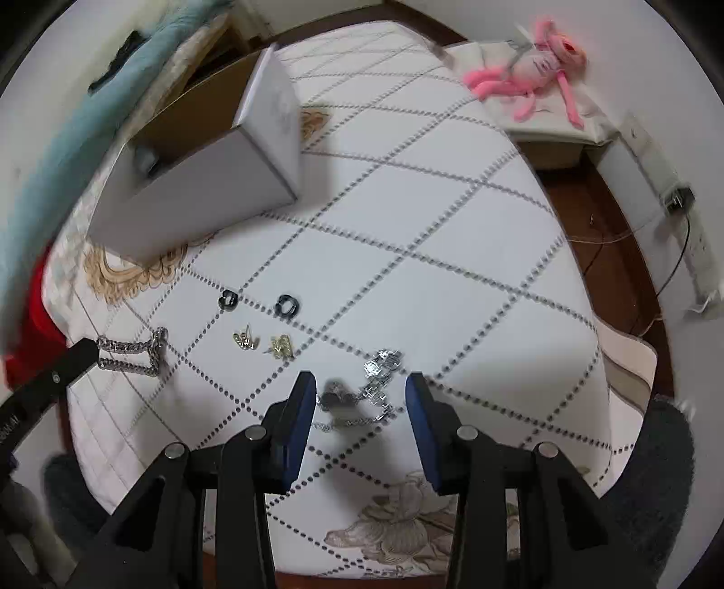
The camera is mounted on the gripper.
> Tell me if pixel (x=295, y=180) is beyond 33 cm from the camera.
No
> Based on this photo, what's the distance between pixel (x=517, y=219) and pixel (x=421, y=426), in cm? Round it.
Around 12 cm.
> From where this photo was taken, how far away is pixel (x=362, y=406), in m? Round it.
I'd say 0.14 m.
